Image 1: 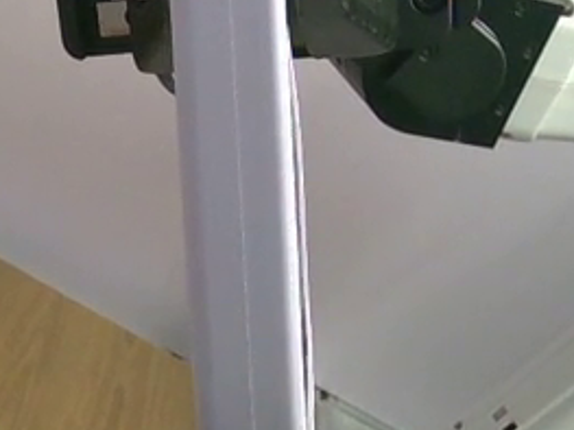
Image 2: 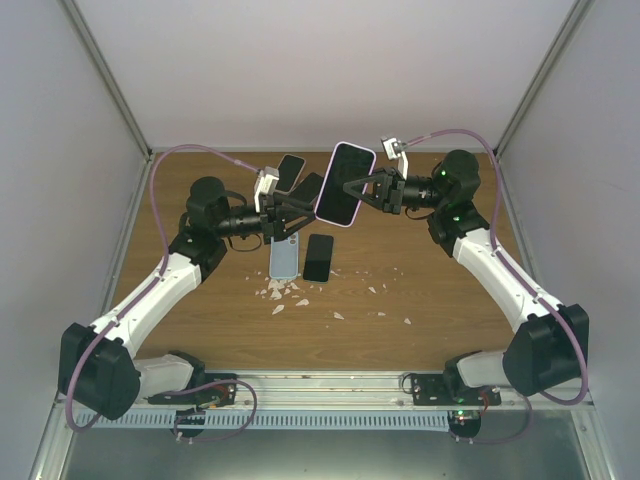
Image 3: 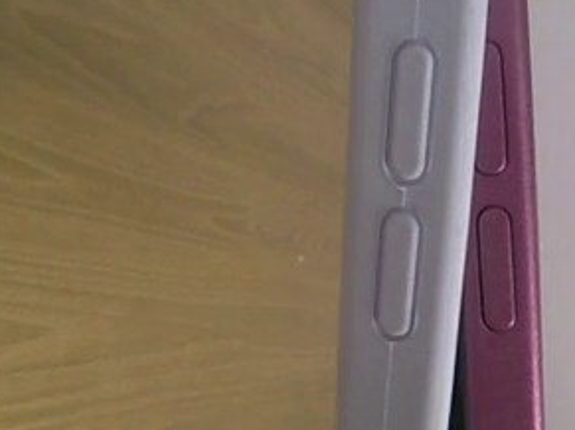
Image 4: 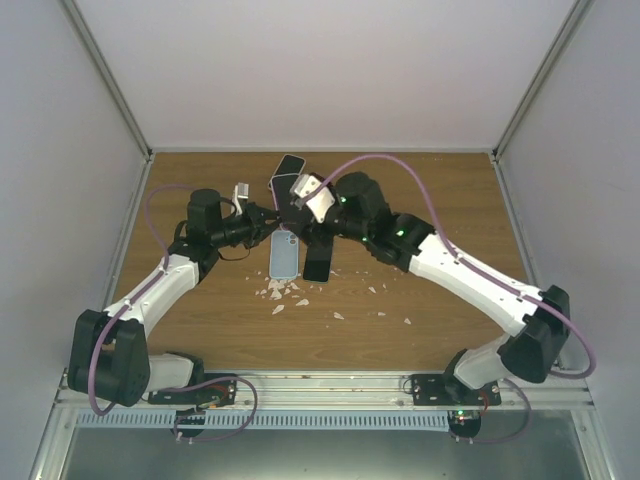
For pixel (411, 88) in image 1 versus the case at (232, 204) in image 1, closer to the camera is the case at (232, 204) in image 1.
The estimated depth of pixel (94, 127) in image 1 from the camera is 28.9 inches.
